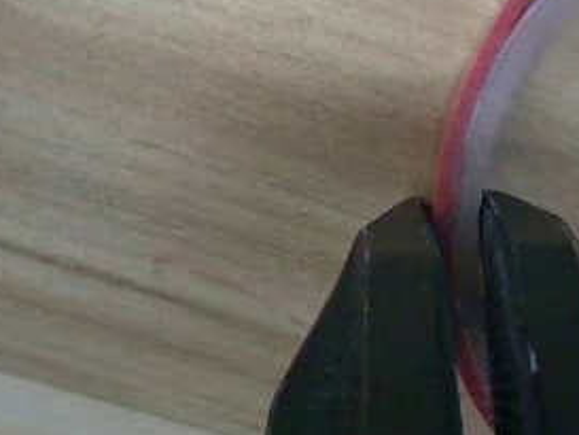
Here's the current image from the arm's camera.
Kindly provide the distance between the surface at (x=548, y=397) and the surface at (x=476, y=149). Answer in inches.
approx. 1.6 in
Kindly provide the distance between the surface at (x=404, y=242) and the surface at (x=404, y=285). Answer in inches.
approx. 0.3 in
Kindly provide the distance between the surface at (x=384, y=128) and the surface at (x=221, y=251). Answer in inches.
approx. 1.0 in
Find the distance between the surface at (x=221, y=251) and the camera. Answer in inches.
approx. 4.2 in
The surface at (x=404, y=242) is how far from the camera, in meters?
approx. 0.083 m
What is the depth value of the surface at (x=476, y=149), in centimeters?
approx. 10.0 cm
